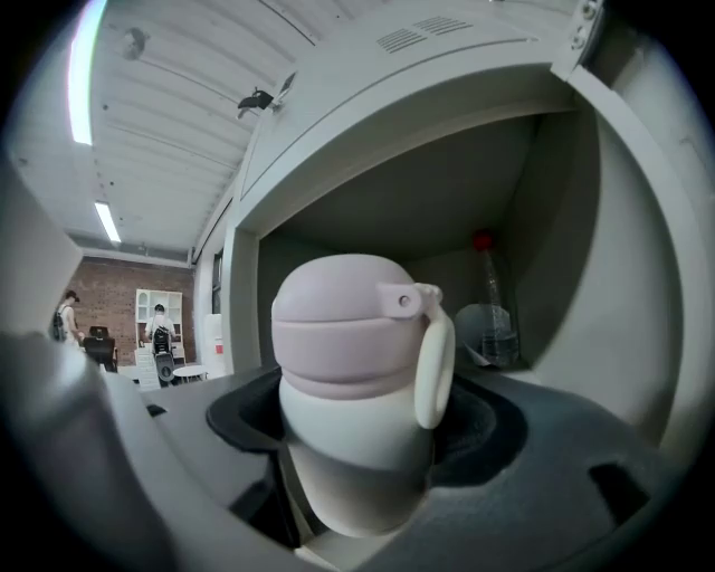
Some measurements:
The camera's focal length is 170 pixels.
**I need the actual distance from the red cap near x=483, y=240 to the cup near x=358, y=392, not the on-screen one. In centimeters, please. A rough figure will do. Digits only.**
33

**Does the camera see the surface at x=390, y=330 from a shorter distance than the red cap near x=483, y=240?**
Yes.

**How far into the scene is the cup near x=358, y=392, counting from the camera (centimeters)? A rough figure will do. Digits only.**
5

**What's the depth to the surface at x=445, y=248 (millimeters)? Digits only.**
325

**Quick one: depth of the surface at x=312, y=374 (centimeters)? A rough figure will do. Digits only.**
5

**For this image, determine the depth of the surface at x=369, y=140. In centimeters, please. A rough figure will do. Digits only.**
7

